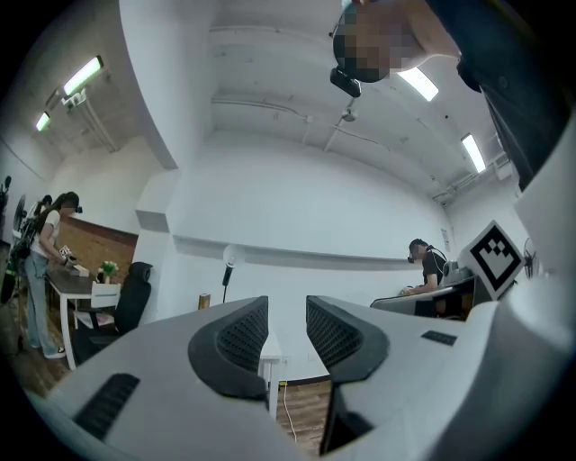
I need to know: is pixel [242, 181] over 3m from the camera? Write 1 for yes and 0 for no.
0
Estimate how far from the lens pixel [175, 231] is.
About 1.09m.
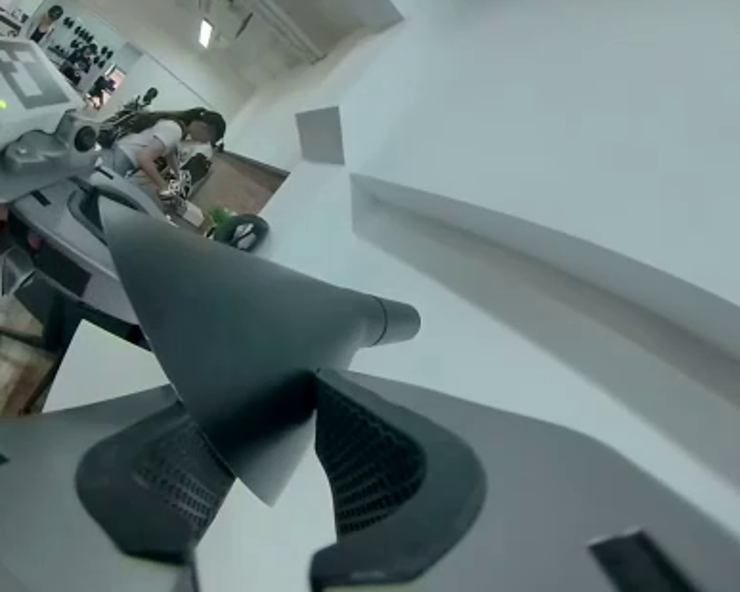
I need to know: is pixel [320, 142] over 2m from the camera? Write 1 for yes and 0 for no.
0
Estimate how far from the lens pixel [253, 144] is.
About 2.31m.
